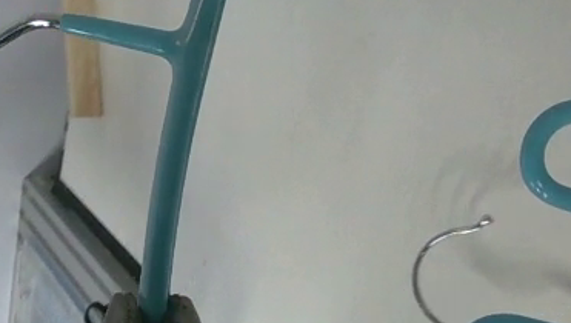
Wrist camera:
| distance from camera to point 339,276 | 37.7 cm |
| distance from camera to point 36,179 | 67.9 cm |
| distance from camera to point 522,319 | 30.3 cm |
